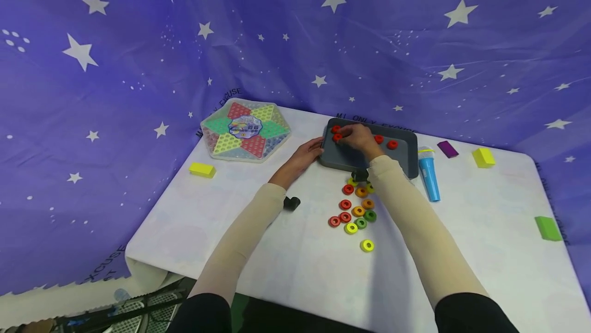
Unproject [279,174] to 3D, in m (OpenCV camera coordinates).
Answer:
(-0.036, 0.020, 0.502)

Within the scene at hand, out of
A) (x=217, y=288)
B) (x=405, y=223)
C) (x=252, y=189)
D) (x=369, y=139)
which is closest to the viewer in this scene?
(x=217, y=288)

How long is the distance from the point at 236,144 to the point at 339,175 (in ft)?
1.040

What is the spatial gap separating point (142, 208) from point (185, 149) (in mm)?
202

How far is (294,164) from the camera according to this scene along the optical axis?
517mm

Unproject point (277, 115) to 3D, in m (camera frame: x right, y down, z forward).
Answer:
(-0.056, -0.185, 0.693)

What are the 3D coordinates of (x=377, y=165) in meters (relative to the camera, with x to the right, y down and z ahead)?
(0.184, -0.004, 0.468)

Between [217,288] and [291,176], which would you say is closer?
[217,288]

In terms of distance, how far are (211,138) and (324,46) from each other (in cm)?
41.8

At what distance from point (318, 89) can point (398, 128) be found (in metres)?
0.298

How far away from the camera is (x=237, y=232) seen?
0.400m

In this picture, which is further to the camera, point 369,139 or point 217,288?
point 369,139

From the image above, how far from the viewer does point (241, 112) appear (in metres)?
0.698

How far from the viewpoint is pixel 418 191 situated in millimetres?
403

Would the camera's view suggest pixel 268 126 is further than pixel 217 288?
Yes

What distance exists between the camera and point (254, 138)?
643 millimetres

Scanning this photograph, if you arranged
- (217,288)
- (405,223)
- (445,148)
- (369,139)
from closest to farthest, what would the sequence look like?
1. (217,288)
2. (405,223)
3. (369,139)
4. (445,148)

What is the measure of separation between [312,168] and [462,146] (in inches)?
18.52

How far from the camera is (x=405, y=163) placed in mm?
621

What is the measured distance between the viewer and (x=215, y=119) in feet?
2.242

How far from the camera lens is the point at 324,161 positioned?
1.984ft

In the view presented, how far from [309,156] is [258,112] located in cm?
28.0

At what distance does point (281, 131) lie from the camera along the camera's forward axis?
2.177ft
